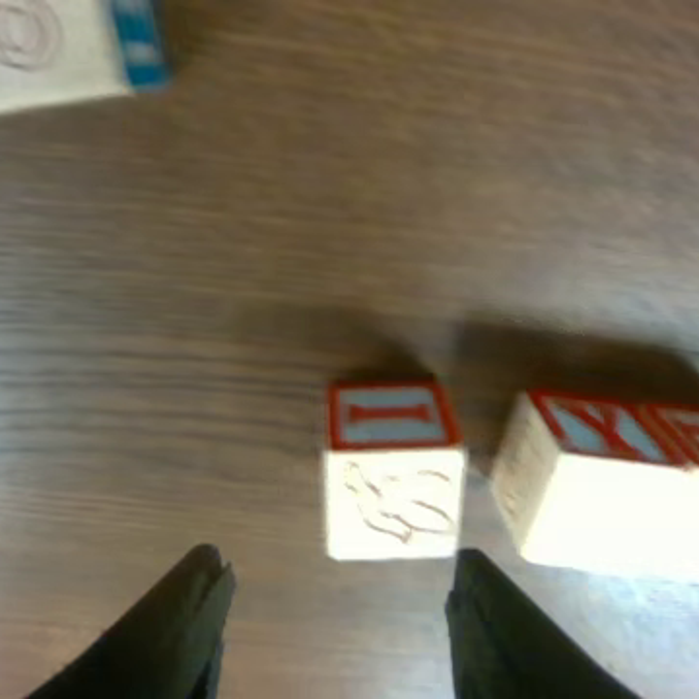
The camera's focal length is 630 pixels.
If the blue-edged block at (x=30, y=47) were knocked straight sideways toward the closer of the photo's left and right edges, which edge would it head for, right or left? -> left
Would tapping the blue-edged block at (x=30, y=47) from the right move it closer to the middle of the image? -> no
